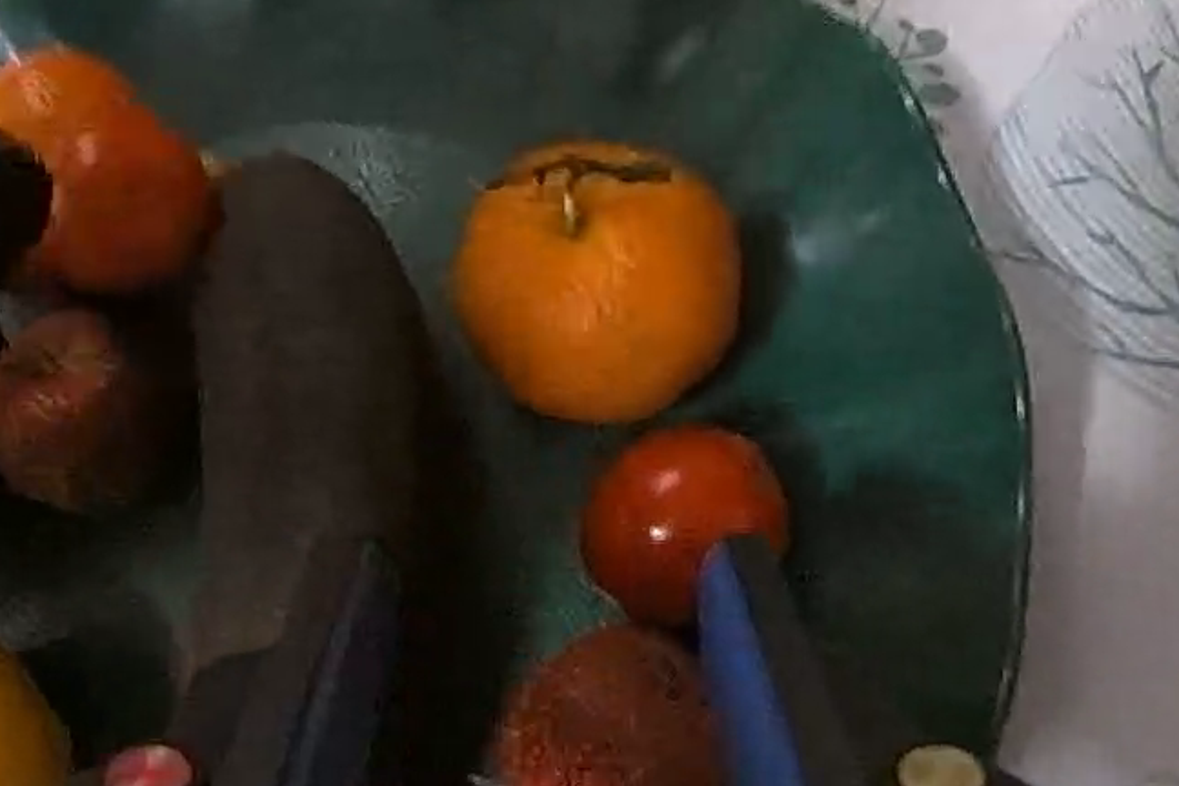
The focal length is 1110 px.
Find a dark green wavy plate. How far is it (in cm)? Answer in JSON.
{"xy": [426, 10], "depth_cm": 19.7}
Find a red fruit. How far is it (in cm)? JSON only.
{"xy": [608, 734], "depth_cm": 12.4}
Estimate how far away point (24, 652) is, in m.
0.174
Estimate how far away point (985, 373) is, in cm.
13.4
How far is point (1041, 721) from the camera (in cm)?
13.9
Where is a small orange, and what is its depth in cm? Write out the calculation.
Position in the image: (599, 273)
Edges: (452, 282), (739, 282)
Size in the image = 739 - 452 = 287 px
Actual size ≈ 4.0 cm
Depth = focal length · actual size / size in the image = 1110 · 4.0 / 287 = 15.5 cm
